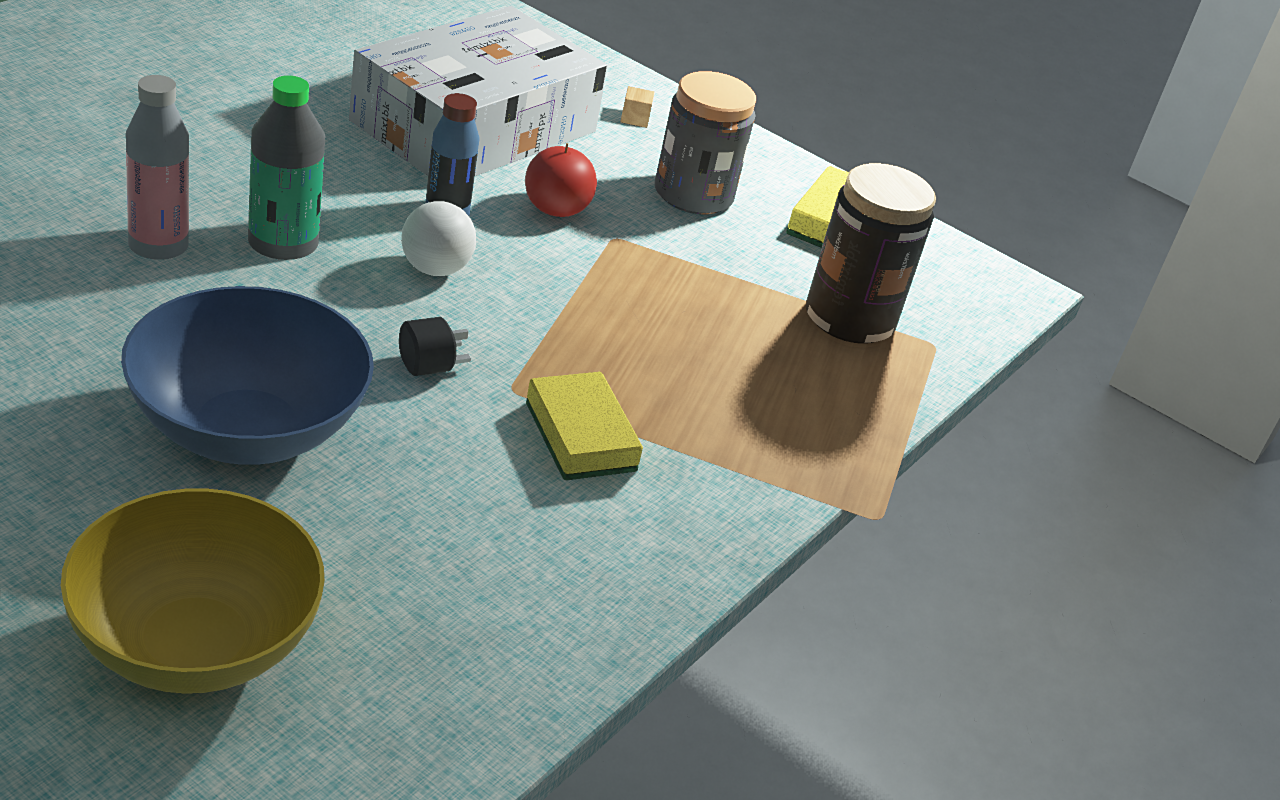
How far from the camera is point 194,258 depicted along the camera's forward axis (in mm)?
1426

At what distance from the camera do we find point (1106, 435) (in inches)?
101.18

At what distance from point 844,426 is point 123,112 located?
2.522ft

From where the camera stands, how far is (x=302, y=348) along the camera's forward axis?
1309 millimetres

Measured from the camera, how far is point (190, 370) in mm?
1283

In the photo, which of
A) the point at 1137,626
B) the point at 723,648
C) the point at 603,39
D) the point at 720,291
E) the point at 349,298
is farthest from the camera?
the point at 603,39

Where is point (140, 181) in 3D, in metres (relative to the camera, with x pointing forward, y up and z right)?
(1.367, 0.184, -0.420)

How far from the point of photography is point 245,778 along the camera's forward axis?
1.02m

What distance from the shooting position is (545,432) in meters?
1.31

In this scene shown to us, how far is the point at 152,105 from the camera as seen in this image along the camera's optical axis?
1.33 meters

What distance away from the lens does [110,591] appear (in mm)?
1090

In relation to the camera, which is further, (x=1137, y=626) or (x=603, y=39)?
(x=603, y=39)

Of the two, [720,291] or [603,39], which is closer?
[720,291]

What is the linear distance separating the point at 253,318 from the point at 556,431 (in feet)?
0.86

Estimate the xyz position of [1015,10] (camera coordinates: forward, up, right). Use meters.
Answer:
(3.828, 0.917, 0.884)

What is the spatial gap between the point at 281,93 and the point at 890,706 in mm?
1116

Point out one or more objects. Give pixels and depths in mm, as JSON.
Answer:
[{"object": "sponge", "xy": [583, 425], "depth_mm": 1300}, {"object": "bowl", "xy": [247, 372], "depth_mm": 1305}]

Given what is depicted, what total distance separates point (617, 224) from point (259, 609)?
24.31 inches
